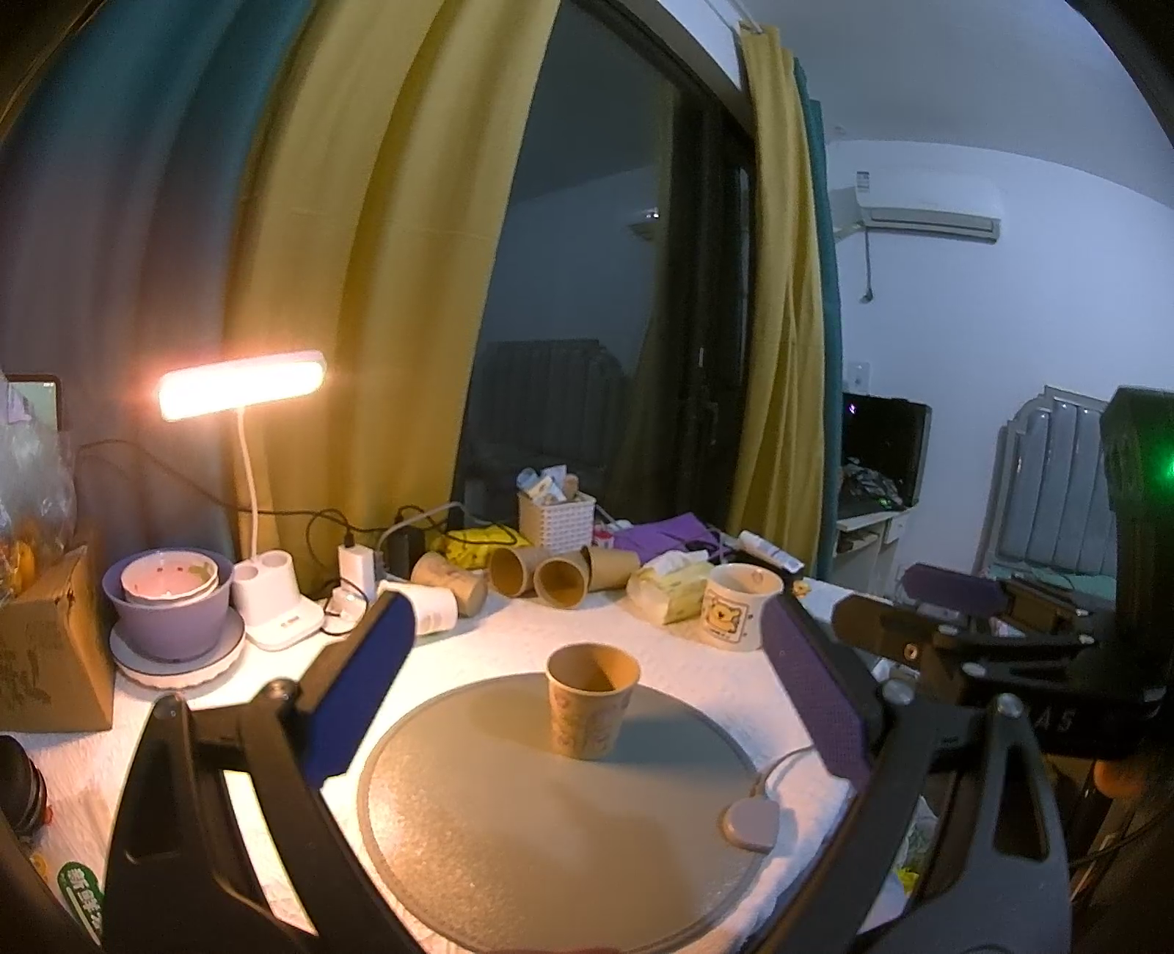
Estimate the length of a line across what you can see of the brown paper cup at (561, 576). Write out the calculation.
Actual size ≈ 7.6 cm
Edges: (556, 555), (570, 608)
Apparent size = √((570 − 556)² + (608 − 555)²) = 55 px
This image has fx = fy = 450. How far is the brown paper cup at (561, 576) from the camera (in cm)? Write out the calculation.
Distance from the camera = focal length × actual size ÷ apparent size = 450 × 7.6 ÷ 55 = 62.2 cm
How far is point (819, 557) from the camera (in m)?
1.22
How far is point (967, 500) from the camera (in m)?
1.58
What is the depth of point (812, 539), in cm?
123.0
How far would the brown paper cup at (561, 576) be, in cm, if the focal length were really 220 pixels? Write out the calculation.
Distance from the camera = focal length × actual size ÷ apparent size = 220 × 7.6 ÷ 55 = 30.4 cm
